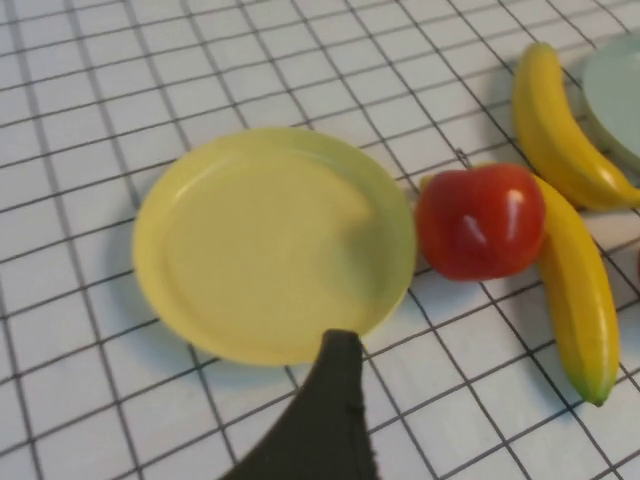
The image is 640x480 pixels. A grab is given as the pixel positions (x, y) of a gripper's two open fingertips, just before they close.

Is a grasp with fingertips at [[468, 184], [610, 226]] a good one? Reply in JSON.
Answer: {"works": false, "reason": "finger_hits_object"}

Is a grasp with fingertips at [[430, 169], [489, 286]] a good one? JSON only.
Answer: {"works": true}

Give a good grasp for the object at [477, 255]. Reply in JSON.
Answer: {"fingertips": [[451, 166], [513, 283]]}

